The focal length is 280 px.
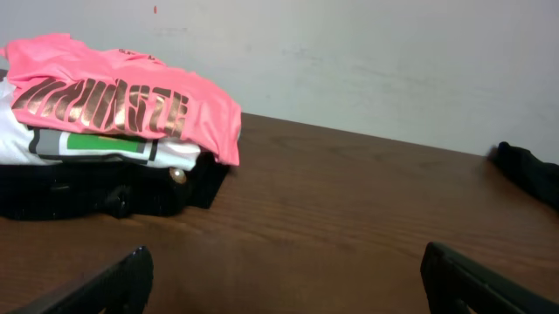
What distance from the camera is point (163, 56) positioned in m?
0.549

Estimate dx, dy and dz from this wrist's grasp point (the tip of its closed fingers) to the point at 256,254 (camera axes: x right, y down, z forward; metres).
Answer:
(-0.027, 0.071, 0.210)

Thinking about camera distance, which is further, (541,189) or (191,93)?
(541,189)

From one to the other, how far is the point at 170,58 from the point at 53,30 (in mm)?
210

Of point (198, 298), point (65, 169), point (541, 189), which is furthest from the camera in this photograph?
point (541, 189)

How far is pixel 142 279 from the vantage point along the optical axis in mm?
90

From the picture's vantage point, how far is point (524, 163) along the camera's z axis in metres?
0.610

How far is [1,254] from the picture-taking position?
0.246 metres

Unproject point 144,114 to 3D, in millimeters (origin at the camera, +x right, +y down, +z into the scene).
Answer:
(-147, -46, 302)

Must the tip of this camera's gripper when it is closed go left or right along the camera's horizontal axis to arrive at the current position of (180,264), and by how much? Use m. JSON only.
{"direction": "left", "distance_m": 0.098}

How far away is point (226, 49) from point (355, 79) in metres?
0.270

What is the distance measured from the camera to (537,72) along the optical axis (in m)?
0.605

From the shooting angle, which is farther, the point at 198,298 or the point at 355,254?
the point at 355,254

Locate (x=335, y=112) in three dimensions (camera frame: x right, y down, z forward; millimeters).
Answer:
(119, -98, 629)

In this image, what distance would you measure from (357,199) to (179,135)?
273 millimetres

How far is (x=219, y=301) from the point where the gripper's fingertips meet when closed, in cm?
19.3

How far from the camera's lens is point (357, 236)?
0.364 meters

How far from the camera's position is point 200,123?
0.336 meters

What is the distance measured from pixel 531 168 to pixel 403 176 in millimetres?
317

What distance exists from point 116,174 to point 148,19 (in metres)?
0.362

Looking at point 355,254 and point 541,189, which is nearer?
point 355,254

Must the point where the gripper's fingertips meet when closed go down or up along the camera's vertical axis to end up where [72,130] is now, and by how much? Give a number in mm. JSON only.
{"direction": "up", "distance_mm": 60}

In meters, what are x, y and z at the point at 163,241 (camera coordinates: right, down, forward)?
(-0.123, 0.087, 0.294)

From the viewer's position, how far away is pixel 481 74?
600mm

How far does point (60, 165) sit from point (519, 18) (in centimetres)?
78.1

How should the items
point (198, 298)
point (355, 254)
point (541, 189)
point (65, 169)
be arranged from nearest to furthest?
point (198, 298)
point (65, 169)
point (355, 254)
point (541, 189)

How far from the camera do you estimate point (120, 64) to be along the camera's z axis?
1.252ft
